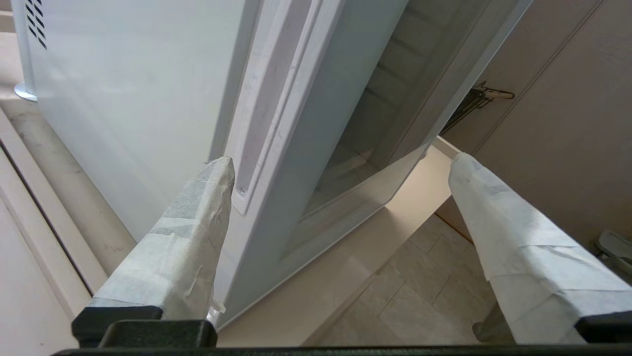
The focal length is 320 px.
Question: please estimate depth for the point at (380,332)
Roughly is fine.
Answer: Estimated at 145 cm.

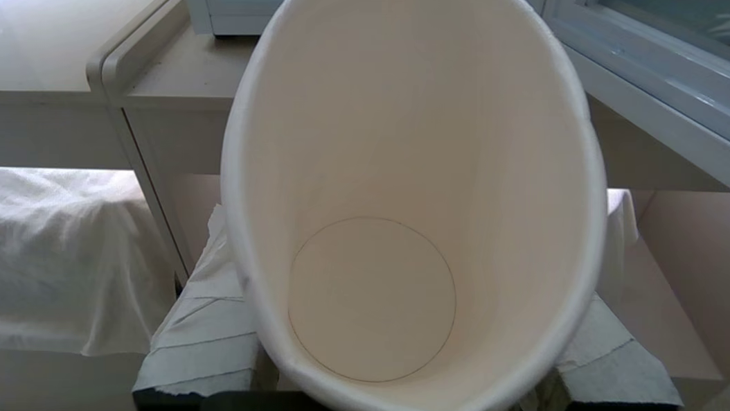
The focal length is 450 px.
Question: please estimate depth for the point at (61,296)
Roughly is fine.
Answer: Estimated at 77 cm.

